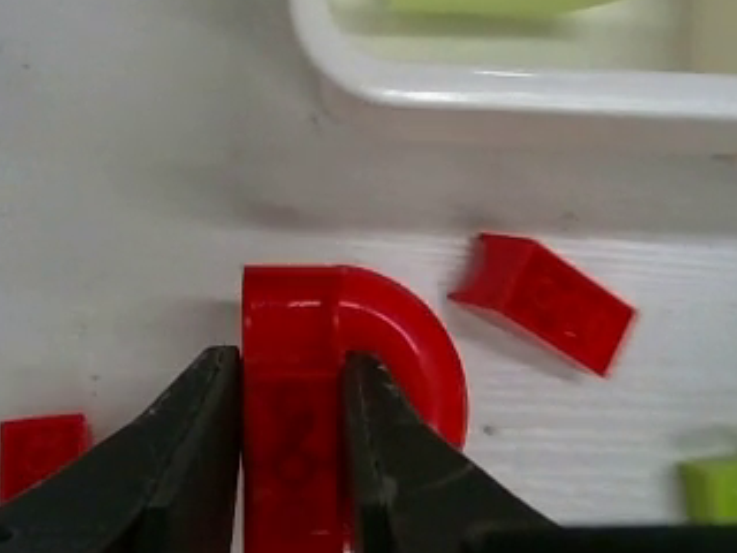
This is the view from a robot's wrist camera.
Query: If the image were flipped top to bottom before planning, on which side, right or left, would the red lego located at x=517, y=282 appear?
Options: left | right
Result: right
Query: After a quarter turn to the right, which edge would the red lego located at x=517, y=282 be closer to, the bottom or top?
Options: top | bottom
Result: bottom
